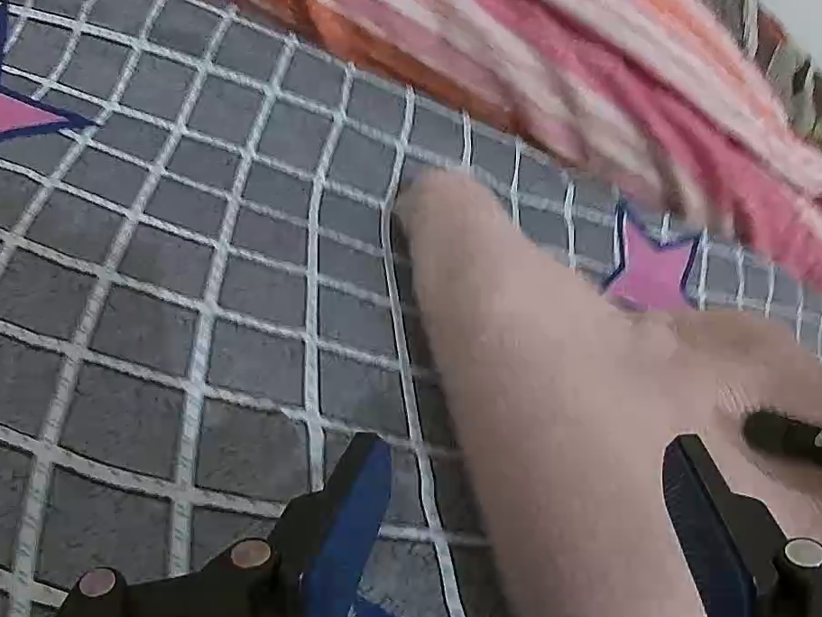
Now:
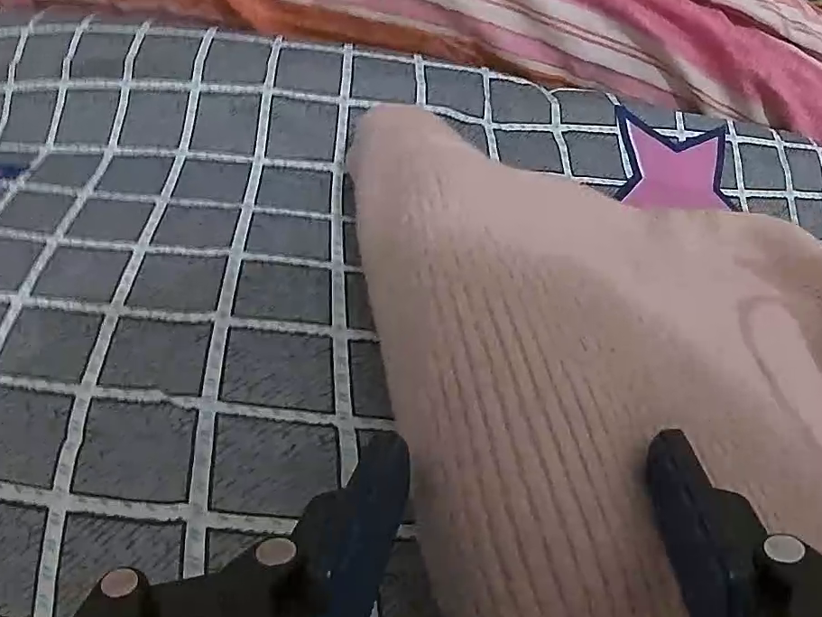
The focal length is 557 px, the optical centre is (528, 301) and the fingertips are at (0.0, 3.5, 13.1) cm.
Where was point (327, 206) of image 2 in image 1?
[379, 243]
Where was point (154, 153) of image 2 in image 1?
[221, 145]
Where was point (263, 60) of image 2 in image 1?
[338, 84]
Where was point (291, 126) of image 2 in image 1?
[353, 157]
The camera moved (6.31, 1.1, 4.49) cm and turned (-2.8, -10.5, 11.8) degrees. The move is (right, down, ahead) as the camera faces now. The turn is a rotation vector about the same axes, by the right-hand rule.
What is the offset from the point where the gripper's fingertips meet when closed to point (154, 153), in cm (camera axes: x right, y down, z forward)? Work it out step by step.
Same point in image 1: (221, 145)
Lens distortion: too large to triangulate
Estimated depth: about 22.9 cm
Right of the camera: about -19.0 cm
Down from the camera: about -7.6 cm
From the fingertips = (right, down, depth) - fingertips = (-19.0, -7.6, 22.9) - (0.0, 3.5, 13.1) = (-19.0, -11.1, 9.8) cm
Between the fingers? no
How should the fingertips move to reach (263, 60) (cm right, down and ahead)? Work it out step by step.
Same point in image 1: (338, 84)
Lens distortion: too large to triangulate
Estimated depth: about 25.9 cm
Right of the camera: about -14.5 cm
Down from the camera: about -13.2 cm
From the fingertips = (right, down, depth) - fingertips = (-14.5, -13.2, 25.9) - (0.0, 3.5, 13.1) = (-14.5, -16.7, 12.8) cm
Between the fingers? no
